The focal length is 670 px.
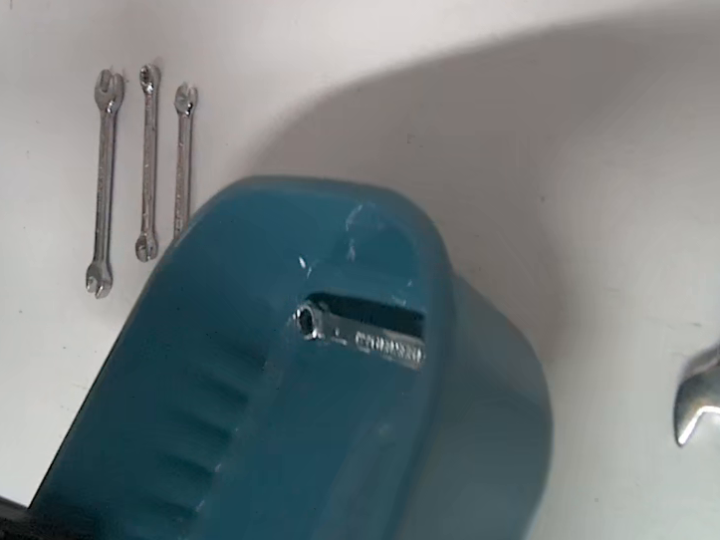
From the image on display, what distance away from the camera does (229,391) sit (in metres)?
0.264

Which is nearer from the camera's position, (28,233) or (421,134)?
(421,134)

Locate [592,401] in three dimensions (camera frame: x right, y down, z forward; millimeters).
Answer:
(70, 36, 208)

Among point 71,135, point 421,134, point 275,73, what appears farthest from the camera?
point 71,135

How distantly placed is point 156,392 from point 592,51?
18.6 cm

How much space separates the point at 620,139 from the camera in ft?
0.659

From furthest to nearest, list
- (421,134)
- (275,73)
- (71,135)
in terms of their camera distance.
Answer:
(71,135) > (275,73) > (421,134)

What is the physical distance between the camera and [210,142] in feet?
1.058

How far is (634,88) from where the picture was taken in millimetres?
198

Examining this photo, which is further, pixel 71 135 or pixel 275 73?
pixel 71 135

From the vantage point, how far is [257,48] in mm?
301

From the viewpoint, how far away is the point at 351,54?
265 millimetres

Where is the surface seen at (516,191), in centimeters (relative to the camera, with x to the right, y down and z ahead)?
(5.1, -2.5, 22.1)

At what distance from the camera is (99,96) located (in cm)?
38.6

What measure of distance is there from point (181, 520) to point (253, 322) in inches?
3.08

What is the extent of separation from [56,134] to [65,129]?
11 mm

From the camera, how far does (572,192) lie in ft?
0.689

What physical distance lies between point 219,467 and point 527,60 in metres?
0.183

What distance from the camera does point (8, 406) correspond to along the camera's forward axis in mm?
454

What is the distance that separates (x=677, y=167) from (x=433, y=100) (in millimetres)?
86

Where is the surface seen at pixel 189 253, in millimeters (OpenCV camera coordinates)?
(-57, -6, 224)

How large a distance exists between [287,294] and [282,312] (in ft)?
0.037
